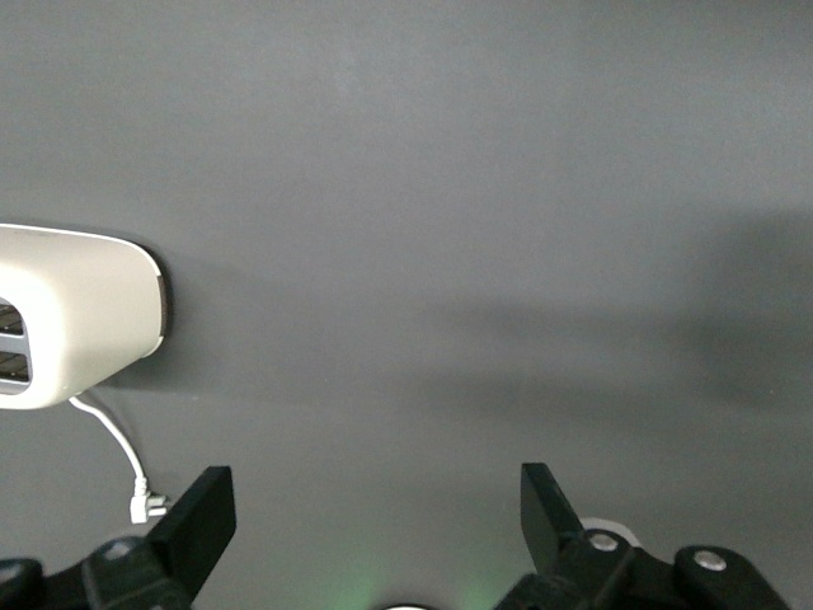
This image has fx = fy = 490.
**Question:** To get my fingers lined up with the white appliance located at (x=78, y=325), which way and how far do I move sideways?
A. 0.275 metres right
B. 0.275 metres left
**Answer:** B.

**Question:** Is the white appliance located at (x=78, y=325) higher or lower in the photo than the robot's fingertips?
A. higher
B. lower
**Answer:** A.

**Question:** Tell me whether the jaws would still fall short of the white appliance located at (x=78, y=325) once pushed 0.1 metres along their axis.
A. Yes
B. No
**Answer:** A.

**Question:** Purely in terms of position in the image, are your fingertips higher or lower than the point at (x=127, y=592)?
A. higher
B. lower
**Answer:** A.

